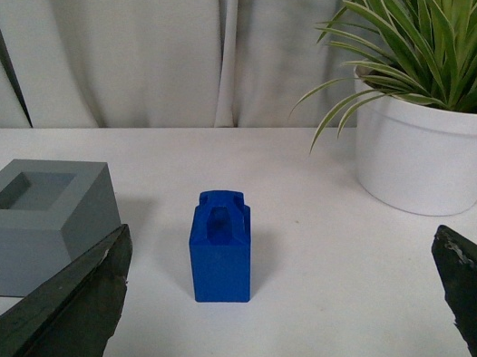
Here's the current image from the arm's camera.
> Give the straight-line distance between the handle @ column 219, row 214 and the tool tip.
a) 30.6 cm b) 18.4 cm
b)
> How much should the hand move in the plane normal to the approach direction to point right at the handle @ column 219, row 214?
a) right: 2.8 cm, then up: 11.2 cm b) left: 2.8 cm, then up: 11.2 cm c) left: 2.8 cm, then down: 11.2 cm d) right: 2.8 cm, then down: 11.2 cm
c)
